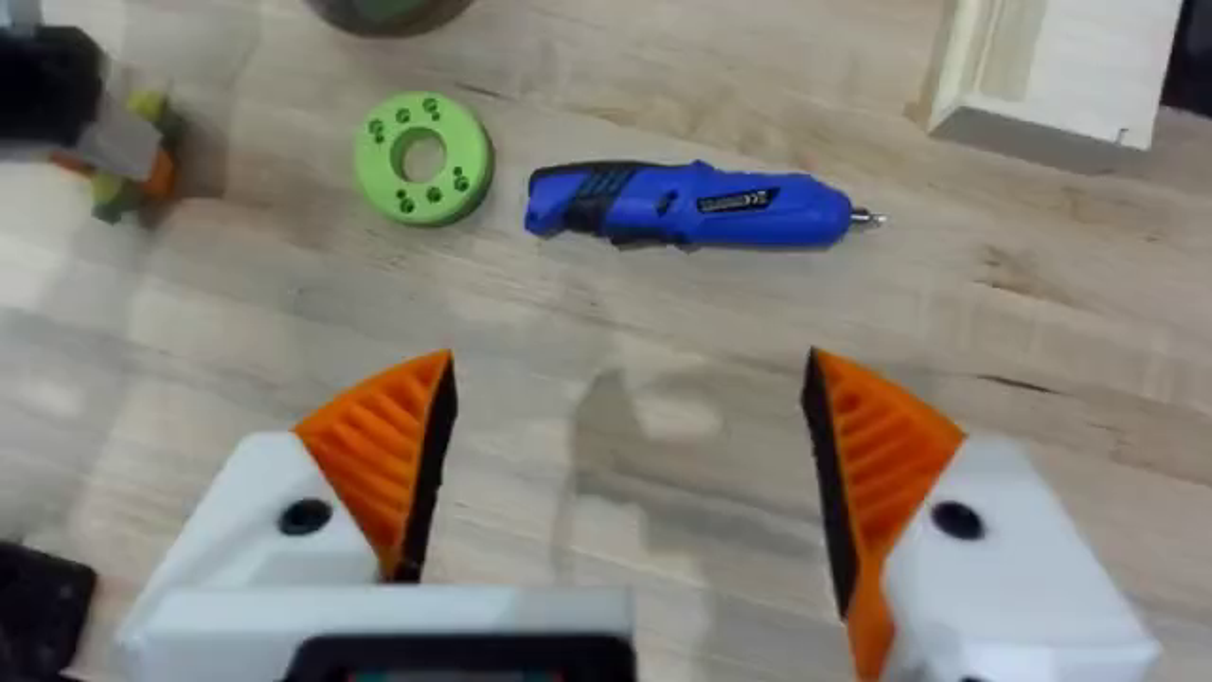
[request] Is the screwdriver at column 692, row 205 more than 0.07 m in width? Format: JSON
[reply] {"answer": false}
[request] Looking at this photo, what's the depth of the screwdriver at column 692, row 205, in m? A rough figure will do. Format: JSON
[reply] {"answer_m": 0.42}
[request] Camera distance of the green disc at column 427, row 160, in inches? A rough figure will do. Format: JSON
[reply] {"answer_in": 19}
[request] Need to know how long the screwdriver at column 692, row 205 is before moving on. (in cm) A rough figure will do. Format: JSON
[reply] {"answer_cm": 20}
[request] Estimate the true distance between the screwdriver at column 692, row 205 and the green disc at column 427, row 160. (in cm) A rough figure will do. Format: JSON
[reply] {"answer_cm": 19}
